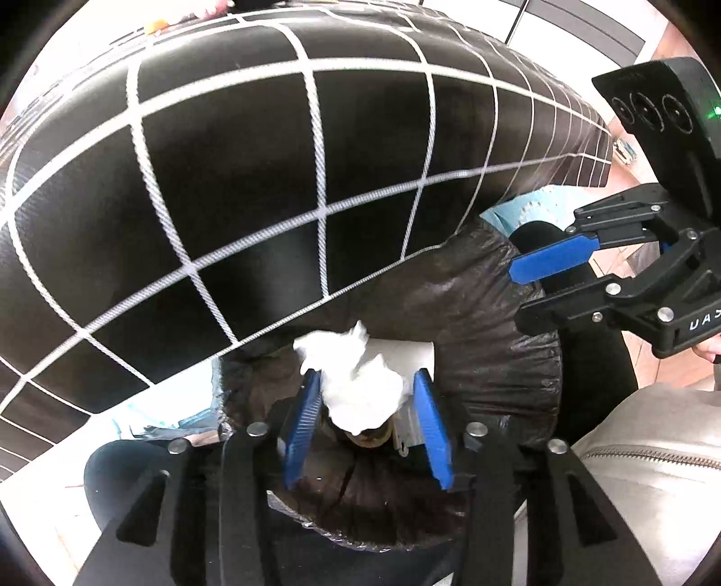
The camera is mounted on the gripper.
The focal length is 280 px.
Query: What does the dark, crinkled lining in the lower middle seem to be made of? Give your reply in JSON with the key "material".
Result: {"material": "thin plastic"}
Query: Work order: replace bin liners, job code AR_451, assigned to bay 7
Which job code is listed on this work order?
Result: The job code listed is AR_451.
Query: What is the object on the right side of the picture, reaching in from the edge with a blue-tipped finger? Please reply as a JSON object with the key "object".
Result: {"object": "a black robotic gripper"}
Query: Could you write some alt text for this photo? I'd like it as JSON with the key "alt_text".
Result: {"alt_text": "Gripper fingers with blue pads around a crumpled white wad above a black plastic-lined bin, beside a black cloth with a white grid pattern."}
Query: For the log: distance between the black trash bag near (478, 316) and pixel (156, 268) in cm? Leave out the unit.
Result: 22.6
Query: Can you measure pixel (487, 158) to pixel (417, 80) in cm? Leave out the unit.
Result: 6.5
